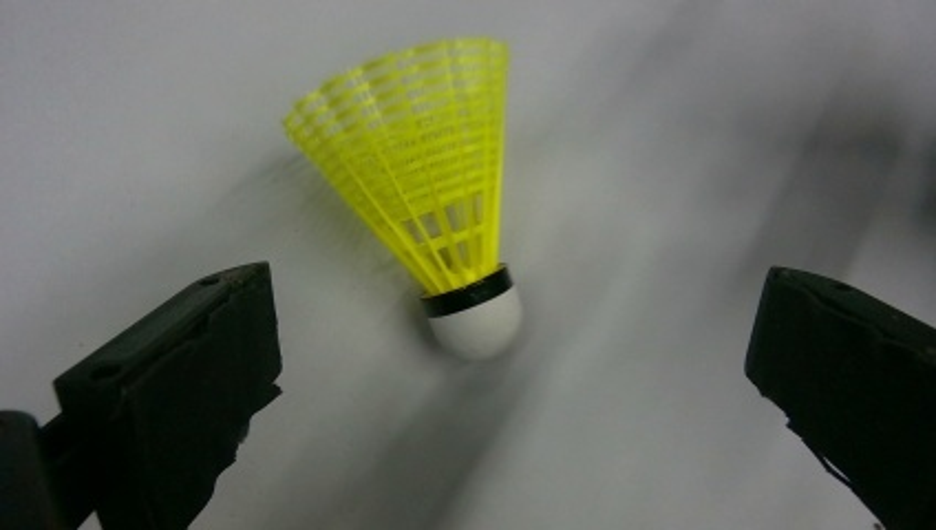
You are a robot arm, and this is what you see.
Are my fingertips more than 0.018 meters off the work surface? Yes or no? yes
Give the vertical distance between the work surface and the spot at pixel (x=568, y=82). ~0.000 meters
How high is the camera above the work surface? ~0.152 meters
